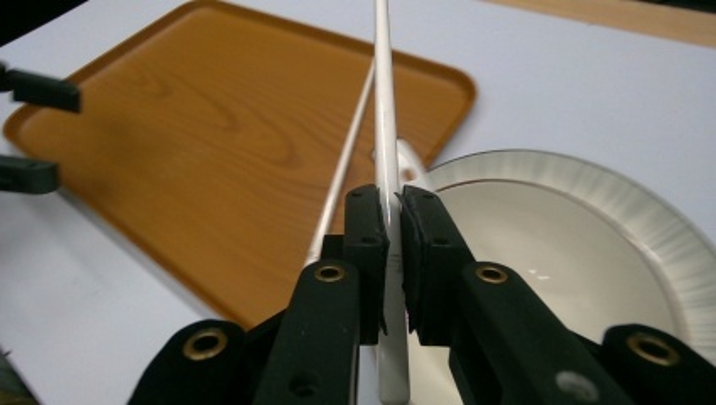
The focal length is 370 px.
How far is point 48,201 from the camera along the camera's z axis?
29.8cm

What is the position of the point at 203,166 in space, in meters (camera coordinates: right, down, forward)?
(-0.125, -0.029, 0.298)

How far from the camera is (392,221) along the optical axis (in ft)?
0.317

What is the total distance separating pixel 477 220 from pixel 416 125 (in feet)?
0.443

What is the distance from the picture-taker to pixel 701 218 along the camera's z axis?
0.745 ft

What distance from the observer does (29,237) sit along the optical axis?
28.0 cm

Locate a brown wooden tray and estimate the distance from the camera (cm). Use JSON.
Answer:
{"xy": [195, 127], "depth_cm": 32.5}

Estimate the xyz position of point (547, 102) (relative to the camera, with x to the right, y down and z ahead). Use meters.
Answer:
(0.154, -0.081, 0.296)

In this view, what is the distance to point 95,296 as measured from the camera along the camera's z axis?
0.807 feet

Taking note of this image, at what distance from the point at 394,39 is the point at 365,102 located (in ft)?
0.312

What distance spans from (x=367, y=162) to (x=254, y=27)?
23.9 centimetres

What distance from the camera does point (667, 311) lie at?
0.135 meters

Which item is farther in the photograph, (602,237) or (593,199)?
(593,199)

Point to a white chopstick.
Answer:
(382, 85)

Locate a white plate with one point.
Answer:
[607,211]

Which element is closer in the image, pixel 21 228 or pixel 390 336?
pixel 390 336

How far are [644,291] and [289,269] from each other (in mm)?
183

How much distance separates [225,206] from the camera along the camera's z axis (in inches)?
10.71

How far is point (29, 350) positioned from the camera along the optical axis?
0.755ft

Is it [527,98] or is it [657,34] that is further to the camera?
[657,34]
